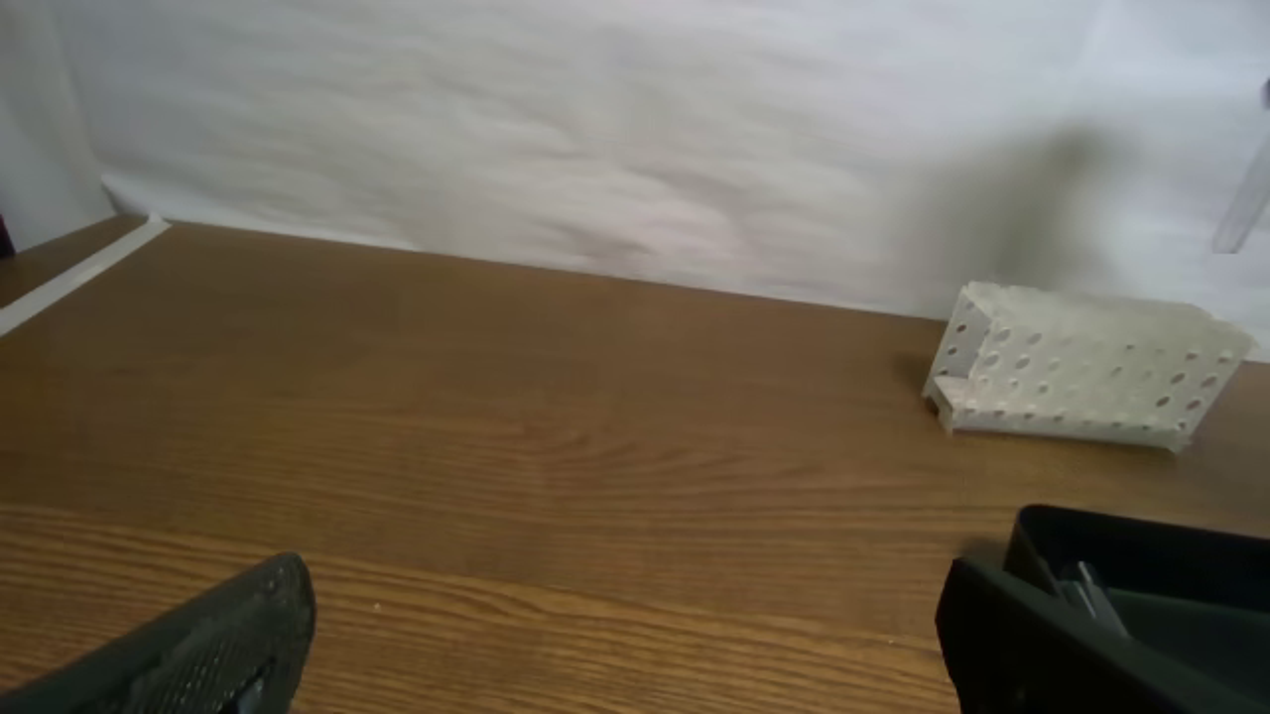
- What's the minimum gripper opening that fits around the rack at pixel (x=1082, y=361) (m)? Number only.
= 0.102
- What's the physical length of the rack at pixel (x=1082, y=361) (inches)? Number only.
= 7.4
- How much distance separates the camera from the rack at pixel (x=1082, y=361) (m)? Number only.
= 0.433
